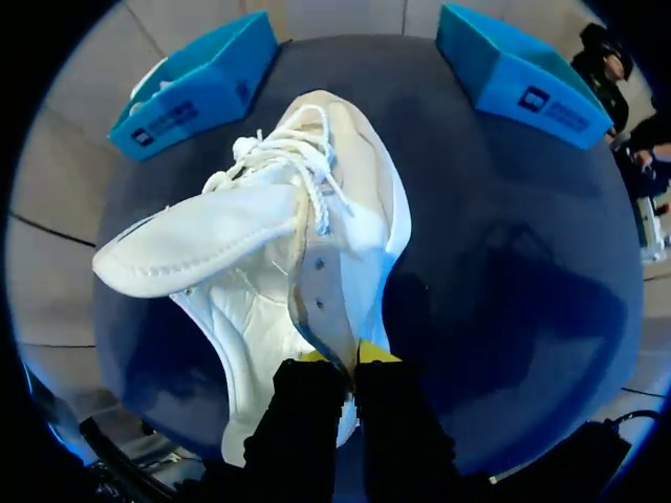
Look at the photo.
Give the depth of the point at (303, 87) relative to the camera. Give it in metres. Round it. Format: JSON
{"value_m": 0.31}
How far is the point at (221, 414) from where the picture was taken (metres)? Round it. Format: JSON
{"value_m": 0.23}
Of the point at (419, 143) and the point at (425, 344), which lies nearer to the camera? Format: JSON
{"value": "point at (425, 344)"}
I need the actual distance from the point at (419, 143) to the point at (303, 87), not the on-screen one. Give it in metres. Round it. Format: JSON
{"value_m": 0.24}
